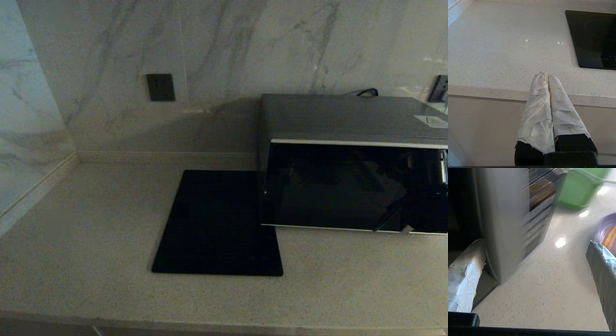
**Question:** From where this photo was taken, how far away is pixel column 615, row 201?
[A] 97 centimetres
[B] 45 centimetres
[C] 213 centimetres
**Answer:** B

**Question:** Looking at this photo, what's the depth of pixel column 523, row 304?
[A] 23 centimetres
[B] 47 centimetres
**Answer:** A

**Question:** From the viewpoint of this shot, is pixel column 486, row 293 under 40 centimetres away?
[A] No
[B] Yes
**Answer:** B

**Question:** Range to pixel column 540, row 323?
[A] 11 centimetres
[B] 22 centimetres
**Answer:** B

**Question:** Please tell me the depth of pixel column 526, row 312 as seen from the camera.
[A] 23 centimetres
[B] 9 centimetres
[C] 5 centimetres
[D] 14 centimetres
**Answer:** A

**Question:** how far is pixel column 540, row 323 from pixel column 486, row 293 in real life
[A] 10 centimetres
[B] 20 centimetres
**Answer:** A

